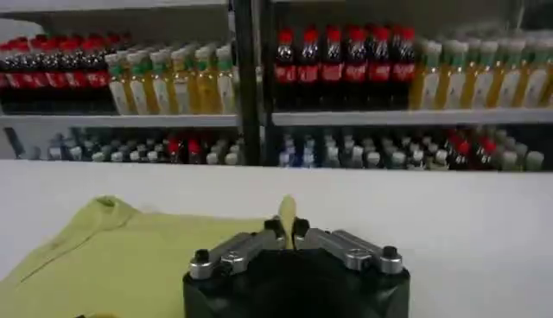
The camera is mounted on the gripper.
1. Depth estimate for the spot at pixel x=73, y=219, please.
roughly 29.9 centimeters
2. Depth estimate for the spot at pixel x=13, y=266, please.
roughly 25.6 centimeters
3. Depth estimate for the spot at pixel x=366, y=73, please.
roughly 85.5 centimeters
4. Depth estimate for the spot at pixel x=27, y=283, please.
roughly 23.6 centimeters
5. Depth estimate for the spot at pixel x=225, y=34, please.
roughly 110.1 centimeters
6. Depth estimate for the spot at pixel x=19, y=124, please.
roughly 96.0 centimeters
